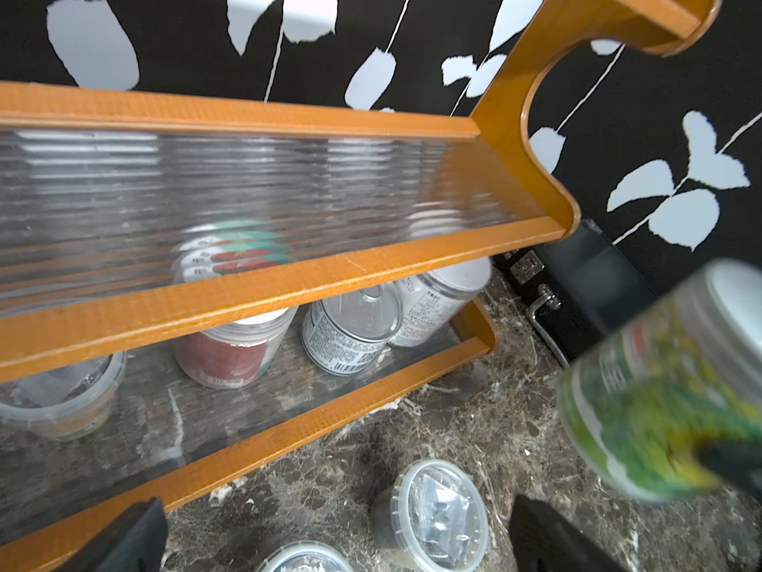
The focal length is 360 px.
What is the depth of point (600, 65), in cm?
57.9
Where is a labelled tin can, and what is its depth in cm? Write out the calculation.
Position in the image: (349, 324)
Endpoints: (304, 345), (402, 319)
Span in the image = √((402 - 304)² + (345 - 319)²) = 101 px
Physical span ≈ 8.7 cm
Distance = focal length × physical span / span in the image = 360 × 8.7 / 101 = 31.0 cm
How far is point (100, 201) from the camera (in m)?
0.17
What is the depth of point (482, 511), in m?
0.25
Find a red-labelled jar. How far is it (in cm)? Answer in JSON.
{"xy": [225, 355], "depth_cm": 24.1}
